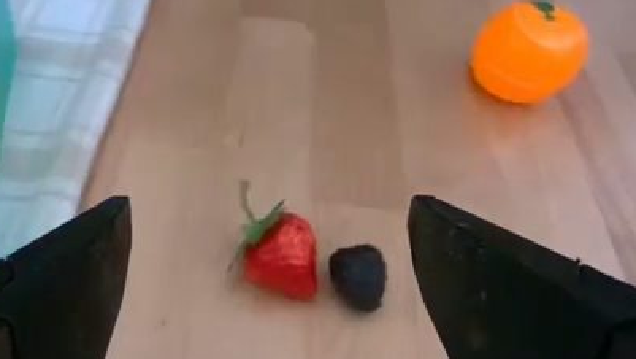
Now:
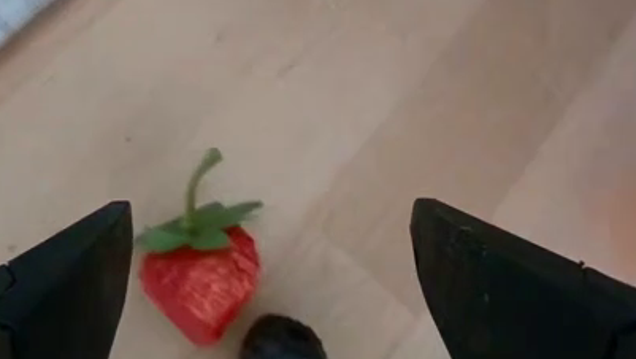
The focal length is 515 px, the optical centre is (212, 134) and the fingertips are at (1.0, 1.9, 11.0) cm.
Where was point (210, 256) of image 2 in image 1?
[282, 225]
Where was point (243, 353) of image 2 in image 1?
[335, 279]
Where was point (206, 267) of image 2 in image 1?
[284, 232]
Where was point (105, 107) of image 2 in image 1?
[160, 208]
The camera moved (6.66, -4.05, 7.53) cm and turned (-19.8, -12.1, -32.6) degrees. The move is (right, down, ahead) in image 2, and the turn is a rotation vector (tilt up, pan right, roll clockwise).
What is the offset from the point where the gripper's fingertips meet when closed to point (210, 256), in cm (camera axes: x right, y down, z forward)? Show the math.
Match in image 1: (282, 225)
Lens distortion: small
Without the rotation = (282, 225) rotated by (19.8, 12.1, 32.6) degrees = (378, 110)
Shift in x = 378 - 210 = 168 px
Pixels from centre = 378 - 212 = 166 px
Depth = (focal length * move right - pixels from centre * move ahead) / shift = (515 * 6.66 - 166 * 7.53) / 168 = (3429.9 - 1249.98) / 168 = 2179.92 / 168 = 13.0 cm
Right of the camera = (x - centre x) * depth / focal length = (210 - 212) * 13.0 / 515 = -0.1 cm
Down from the camera = (y - centre y) * depth / focal length = (256 - 134) * 13.0 / 515 = 3.1 cm
From the fingertips = (right, down, depth) - fingertips = (-0.1, 3.1, 13.0) - (1.0, 1.9, 11.0) = (-1.1, 1.2, 2.0) cm
Between the fingers? no
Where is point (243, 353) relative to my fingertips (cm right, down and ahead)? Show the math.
Match in image 1: (335, 279)
Lens distortion: small
Without the rotation = (335, 279) rotated by (19.8, 12.1, 32.6) degrees = (391, 183)
Shift in y = 183 - 353 = -170 px
Pixels from centre = 183 - 134 = 49 px
Depth = (focal length * move down - pixels from centre * move ahead) / shift = (515 * (-4.05) - 49 * 7.53) / (-170) = (-2085.75 - 368.97) / (-170) = -2454.72 / (-170) = 14.4 cm
Right of the camera = (x - centre x) * depth / focal length = (243 - 212) * 14.4 / 515 = 0.9 cm
Down from the camera = (y - centre y) * depth / focal length = (353 - 134) * 14.4 / 515 = 6.1 cm
From the fingertips = (right, down, depth) - fingertips = (0.9, 6.1, 14.4) - (1.0, 1.9, 11.0) = (-0.1, 4.2, 3.4) cm
Between the fingers? no
